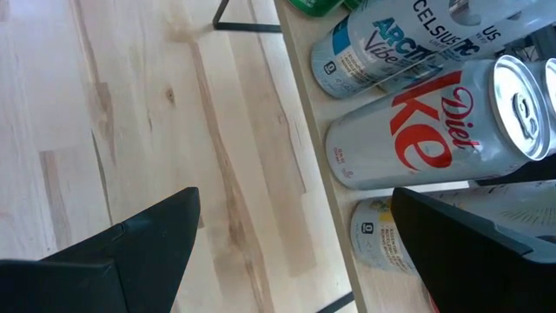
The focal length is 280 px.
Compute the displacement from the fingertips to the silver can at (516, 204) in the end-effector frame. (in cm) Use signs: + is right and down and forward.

+10.4, +1.4, +2.1

